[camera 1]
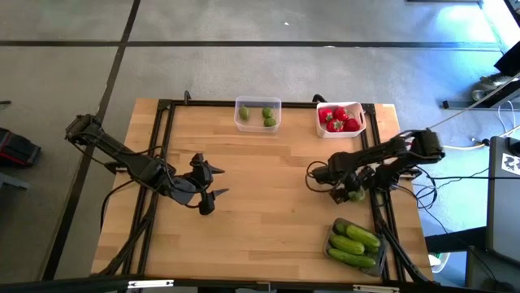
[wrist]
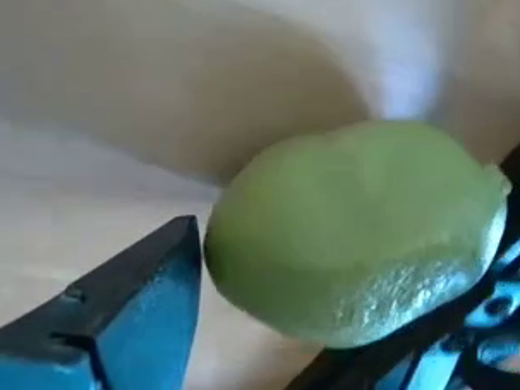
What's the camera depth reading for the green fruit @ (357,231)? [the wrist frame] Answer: Seen from the camera, the green fruit @ (357,231) lies at a depth of 107 millimeters.
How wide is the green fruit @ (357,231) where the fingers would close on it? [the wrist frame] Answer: For the green fruit @ (357,231), the width is 59 millimeters.
